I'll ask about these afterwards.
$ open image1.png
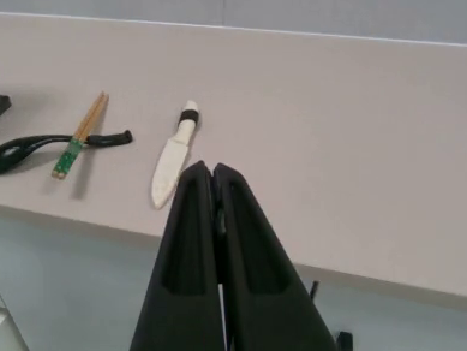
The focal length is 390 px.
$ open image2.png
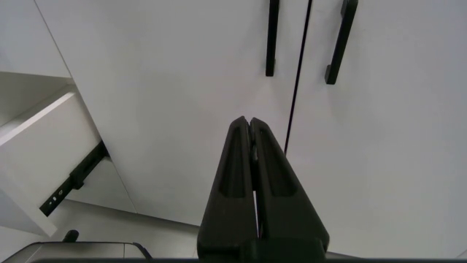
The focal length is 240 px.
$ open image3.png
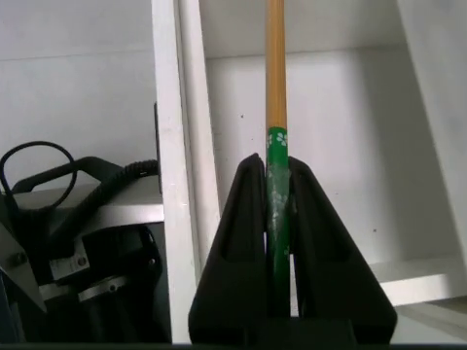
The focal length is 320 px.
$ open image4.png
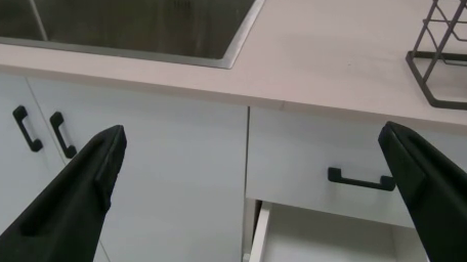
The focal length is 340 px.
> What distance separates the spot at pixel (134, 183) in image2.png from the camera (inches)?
23.7 in.
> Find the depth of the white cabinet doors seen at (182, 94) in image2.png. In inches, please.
15.6 in.
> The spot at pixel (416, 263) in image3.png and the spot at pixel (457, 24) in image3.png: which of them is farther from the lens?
The spot at pixel (416, 263) in image3.png.
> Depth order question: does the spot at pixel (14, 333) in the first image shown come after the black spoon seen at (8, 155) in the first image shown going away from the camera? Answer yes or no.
Yes.
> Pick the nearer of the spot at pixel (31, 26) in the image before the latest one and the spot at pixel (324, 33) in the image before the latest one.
The spot at pixel (324, 33) in the image before the latest one.
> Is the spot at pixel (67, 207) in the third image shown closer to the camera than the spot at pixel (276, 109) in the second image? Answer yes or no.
No.
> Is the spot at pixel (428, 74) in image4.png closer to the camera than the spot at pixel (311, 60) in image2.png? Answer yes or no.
No.
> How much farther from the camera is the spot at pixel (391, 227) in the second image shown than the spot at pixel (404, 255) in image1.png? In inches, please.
5.3 in.
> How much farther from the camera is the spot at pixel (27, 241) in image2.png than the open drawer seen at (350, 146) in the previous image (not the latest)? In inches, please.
12.6 in.
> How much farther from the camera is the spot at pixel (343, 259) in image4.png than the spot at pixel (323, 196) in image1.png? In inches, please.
11.9 in.
